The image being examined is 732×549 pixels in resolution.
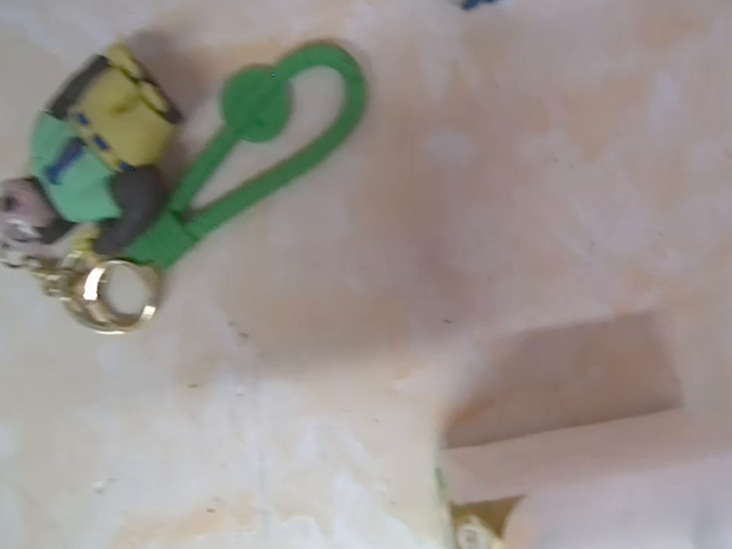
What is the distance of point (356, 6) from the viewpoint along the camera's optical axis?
191 millimetres

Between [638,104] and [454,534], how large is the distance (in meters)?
0.15

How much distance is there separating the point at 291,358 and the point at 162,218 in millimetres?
58

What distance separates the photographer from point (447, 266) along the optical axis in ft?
0.60

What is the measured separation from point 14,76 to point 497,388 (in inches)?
7.39

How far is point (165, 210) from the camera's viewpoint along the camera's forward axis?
0.18m

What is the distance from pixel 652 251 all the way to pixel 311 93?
12.7 centimetres

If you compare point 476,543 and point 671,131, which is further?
point 671,131

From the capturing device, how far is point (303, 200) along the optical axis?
0.617ft

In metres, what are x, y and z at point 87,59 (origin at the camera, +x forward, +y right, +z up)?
(0.194, -0.091, 0.066)

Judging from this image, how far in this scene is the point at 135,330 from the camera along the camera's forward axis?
188mm

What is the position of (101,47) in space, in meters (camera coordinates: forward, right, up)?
(0.194, -0.087, 0.070)

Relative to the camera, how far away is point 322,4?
0.19 meters

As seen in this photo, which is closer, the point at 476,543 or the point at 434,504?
the point at 476,543

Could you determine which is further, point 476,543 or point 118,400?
point 118,400

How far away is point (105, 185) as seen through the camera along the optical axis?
6.78 inches

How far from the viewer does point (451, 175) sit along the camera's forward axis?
18.6 centimetres

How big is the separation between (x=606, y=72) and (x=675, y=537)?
14.0cm

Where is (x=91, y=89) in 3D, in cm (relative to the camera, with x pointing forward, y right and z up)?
(17.3, -8.0, 5.0)

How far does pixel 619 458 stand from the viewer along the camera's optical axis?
0.14m

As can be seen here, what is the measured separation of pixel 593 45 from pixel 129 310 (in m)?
0.18
